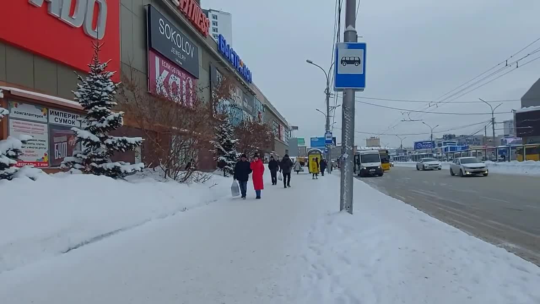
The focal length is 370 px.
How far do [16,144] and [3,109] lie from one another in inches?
28.2

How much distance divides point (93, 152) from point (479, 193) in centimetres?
1437

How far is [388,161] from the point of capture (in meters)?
43.5

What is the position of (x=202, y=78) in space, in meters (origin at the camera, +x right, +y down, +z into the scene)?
(-5.70, -6.16, 30.84)

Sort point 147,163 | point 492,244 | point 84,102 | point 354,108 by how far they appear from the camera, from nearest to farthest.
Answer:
point 492,244
point 354,108
point 84,102
point 147,163

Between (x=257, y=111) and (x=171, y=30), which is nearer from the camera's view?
(x=171, y=30)

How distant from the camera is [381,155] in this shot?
145 feet

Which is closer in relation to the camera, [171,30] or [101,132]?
[101,132]

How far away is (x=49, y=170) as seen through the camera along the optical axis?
1339cm

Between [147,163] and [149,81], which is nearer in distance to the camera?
[147,163]

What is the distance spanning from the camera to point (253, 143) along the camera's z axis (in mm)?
29797

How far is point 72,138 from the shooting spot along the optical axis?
48.5 ft

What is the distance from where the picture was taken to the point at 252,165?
13.8 m

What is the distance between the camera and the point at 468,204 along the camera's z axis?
11.7m

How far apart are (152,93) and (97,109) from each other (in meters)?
3.31

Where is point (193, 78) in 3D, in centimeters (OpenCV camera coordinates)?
(-589, -560, 2802)

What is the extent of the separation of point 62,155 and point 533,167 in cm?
3239

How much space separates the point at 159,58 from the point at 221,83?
9226mm

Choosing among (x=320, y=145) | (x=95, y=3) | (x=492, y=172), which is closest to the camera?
(x=95, y=3)

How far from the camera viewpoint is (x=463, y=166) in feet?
84.6

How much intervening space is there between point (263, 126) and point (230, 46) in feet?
43.6

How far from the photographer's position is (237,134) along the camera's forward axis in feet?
94.2

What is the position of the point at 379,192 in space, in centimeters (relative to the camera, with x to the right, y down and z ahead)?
(464, 172, 1545)
